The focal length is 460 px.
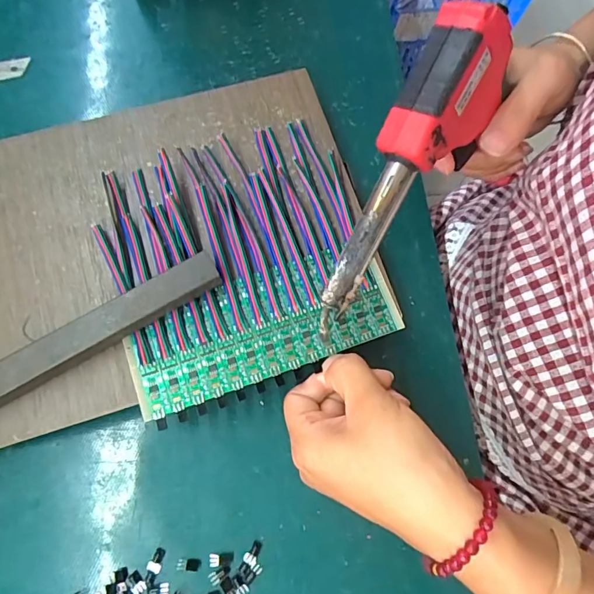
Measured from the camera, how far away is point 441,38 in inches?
8.93

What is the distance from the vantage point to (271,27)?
0.39 meters

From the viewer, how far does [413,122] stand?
230 millimetres

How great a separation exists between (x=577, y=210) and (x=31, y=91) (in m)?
0.39

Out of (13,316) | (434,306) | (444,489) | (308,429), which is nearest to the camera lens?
(444,489)

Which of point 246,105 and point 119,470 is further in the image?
point 246,105

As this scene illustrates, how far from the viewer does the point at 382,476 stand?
0.22 meters

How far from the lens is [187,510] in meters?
0.28

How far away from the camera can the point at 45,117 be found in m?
0.36

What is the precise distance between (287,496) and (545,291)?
0.686 feet

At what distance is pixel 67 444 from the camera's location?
290 mm

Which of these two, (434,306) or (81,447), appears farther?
(434,306)

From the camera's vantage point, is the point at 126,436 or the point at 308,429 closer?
the point at 308,429

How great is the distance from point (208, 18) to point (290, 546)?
414 millimetres

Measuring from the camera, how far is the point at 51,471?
285 mm

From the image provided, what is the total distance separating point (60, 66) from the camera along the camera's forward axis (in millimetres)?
373

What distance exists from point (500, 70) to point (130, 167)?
0.24 metres

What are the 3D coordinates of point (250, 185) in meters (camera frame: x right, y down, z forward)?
(-0.031, -0.075, 0.306)

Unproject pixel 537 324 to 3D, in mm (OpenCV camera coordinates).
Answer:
(154, 18, 293)

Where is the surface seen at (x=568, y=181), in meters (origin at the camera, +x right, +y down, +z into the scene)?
(0.142, -0.060, 0.238)

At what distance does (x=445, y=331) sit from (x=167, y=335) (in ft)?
0.61

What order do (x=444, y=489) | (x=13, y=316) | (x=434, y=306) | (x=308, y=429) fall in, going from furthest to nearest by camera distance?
(x=434, y=306)
(x=13, y=316)
(x=308, y=429)
(x=444, y=489)

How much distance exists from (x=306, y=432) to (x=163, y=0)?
1.261 ft
